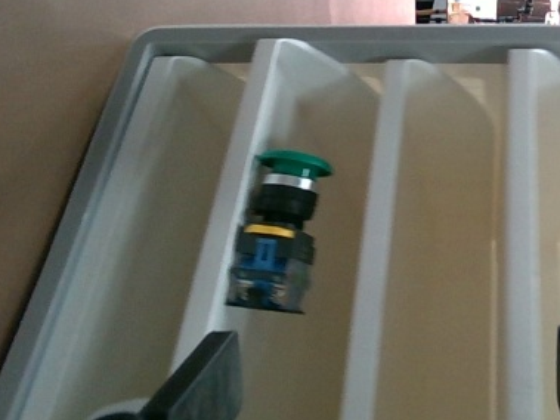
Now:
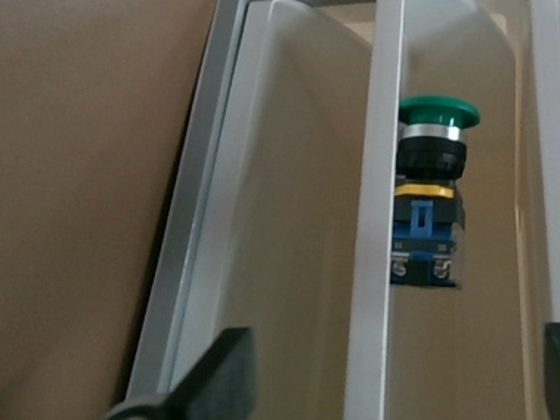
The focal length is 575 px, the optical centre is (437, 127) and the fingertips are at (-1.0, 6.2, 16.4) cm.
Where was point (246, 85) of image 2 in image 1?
[139, 128]
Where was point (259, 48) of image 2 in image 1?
[156, 96]
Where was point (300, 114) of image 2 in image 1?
[198, 151]
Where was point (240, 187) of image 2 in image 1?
[122, 214]
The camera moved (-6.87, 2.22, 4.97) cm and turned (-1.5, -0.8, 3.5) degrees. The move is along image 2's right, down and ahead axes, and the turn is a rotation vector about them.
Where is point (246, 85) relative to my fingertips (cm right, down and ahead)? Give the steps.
Same point in image 1: (139, 128)
Lens distortion: small
Without the rotation = (139, 128) rotated by (1.5, 0.8, -3.5) degrees = (149, 131)
Parallax in x = 149 − 246 = -97 px
Pixels from centre = 149 − 437 = -288 px
Depth = (focal length × move right − pixels from centre × move ahead) / parallax = (575 × (-6.87) − (-288) × 4.97) / (-97) = (-3950.25 − (-1431.36)) / (-97) = -2518.89 / (-97) = 26.0 cm
Right of the camera = (x − centre x) × depth / focal length = (246 − 437) × 26.0 / 575 = -8.6 cm
Down from the camera = (y − centre y) × depth / focal length = (85 − 127) × 26.0 / 575 = -1.9 cm
Offset = (right, down, depth) − fingertips = (-8.6, -1.9, 26.0) − (-1.0, 6.2, 16.4) = (-7.6, -8.1, 9.6) cm
Is that point where the fingertips would close? no
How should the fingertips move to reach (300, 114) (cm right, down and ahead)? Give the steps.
Same point in image 1: (198, 151)
Lens distortion: small
Without the rotation = (198, 151) rotated by (1.5, 0.8, -3.5) degrees = (209, 150)
Parallax in x = 209 − 300 = -91 px
Pixels from centre = 209 − 437 = -228 px
Depth = (focal length × move right − pixels from centre × move ahead) / parallax = (575 × (-6.87) − (-228) × 4.97) / (-91) = (-3950.25 − (-1133.16)) / (-91) = -2817.09 / (-91) = 31.0 cm
Right of the camera = (x − centre x) × depth / focal length = (300 − 437) × 31.0 / 575 = -7.4 cm
Down from the camera = (y − centre y) × depth / focal length = (114 − 127) × 31.0 / 575 = -0.7 cm
Offset = (right, down, depth) − fingertips = (-7.4, -0.7, 31.0) − (-1.0, 6.2, 16.4) = (-6.4, -6.9, 14.6) cm
Is that point where the fingertips would close? no
